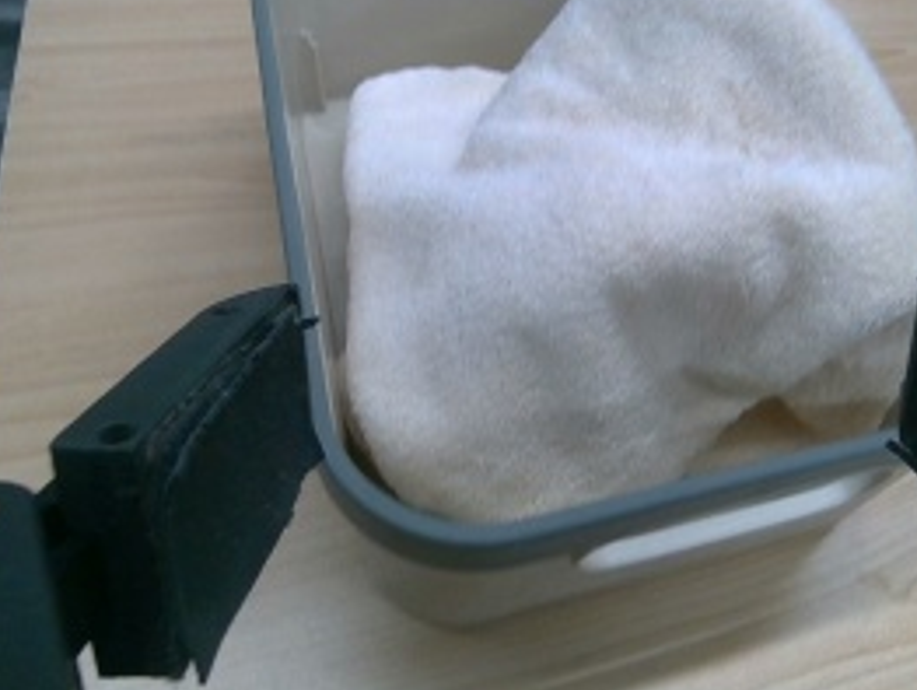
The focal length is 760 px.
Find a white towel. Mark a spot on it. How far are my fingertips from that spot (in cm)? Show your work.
Where the fingertips would meet: at (593, 331), depth ≈ 11.4 cm
White towel: at (628, 243), depth ≈ 18.3 cm
Ahead = object depth − fingertip depth = 18.3 − 11.4 = 6.9 cm
Right of the fingertips ≈ 1.4 cm
Down from the fingertips ≈ -1.6 cm
Total distance = √(ahead² + right² + down²) = √(6.9² + 1.4² + (-1.6)²) = 7.2 cm
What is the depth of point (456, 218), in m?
0.209
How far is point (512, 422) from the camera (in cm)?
19.6
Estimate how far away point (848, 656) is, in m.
0.234
